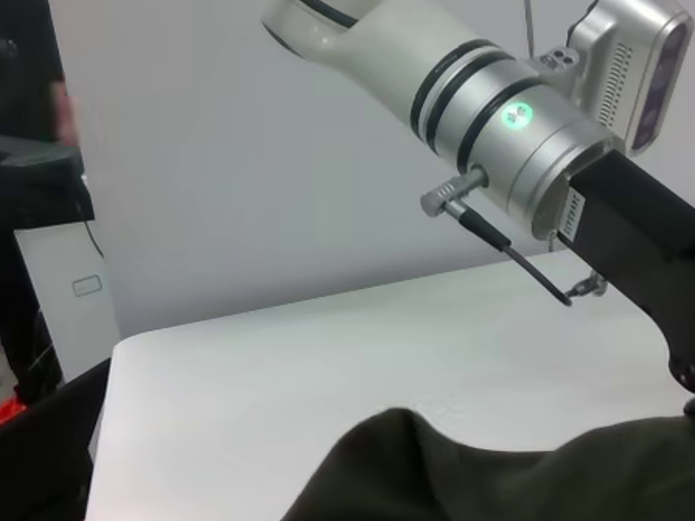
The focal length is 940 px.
<question>is point (361, 134) closer than 50 cm to the camera
(A) No (B) Yes</question>
<answer>A</answer>
<question>Is the camera more than 19 cm away from point (613, 440)?
(A) No (B) Yes</question>
<answer>B</answer>
<question>the depth at the shirt seen at (485, 518)?
(A) 24.5 cm (B) 39.3 cm</question>
<answer>B</answer>
<question>What distance is there between point (190, 493) and the shirt seen at (485, 518)?
(A) 6.7 cm (B) 10.8 cm (C) 28.1 cm (D) 17.4 cm</question>
<answer>D</answer>
<question>Under 30 cm from the camera, point (190, 493)?
(A) Yes (B) No</question>
<answer>B</answer>
